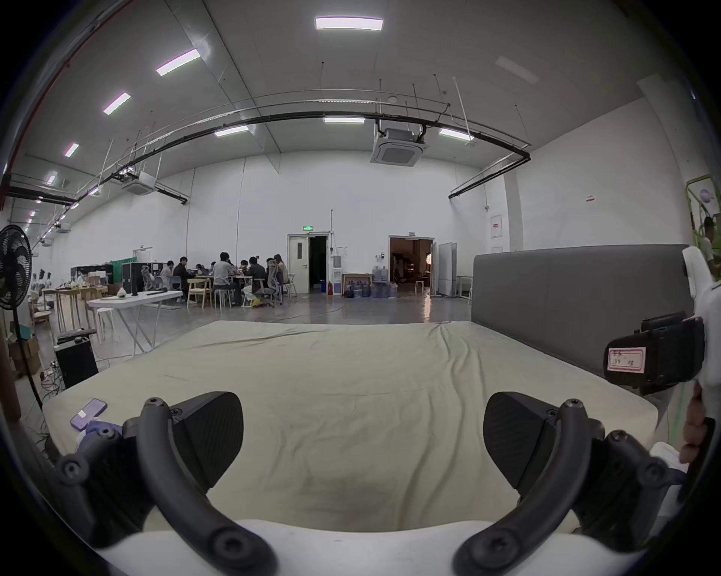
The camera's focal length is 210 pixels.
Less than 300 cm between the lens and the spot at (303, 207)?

No.

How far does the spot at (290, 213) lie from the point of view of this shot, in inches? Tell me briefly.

In camera coordinates, the spot at (290, 213) has a depth of 268.6 in.

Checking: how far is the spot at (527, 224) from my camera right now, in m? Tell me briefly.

The spot at (527, 224) sits 5.877 m from the camera.

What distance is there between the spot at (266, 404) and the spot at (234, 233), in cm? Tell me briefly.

The real-world distance between the spot at (266, 404) and the spot at (234, 233) is approximately 783.0 cm.

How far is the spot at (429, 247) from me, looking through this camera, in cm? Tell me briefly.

Looking through the camera, the spot at (429, 247) is about 776.8 cm away.

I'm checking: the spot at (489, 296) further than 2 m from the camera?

No.

